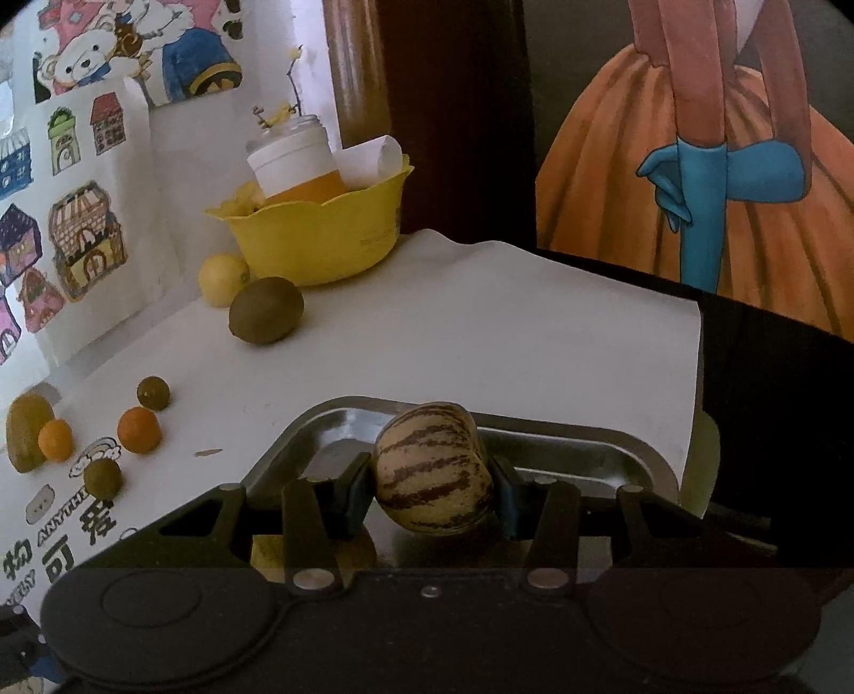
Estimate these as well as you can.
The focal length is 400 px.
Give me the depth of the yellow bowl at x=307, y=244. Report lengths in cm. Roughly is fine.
around 32 cm

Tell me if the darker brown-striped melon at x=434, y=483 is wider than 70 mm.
no

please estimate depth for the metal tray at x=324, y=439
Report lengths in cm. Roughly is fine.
around 22 cm

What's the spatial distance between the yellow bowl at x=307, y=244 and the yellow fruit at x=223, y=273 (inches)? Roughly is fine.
around 4 in

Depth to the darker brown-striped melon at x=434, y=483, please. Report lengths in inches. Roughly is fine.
around 4 in

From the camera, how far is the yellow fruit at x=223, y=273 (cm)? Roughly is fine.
around 35 cm

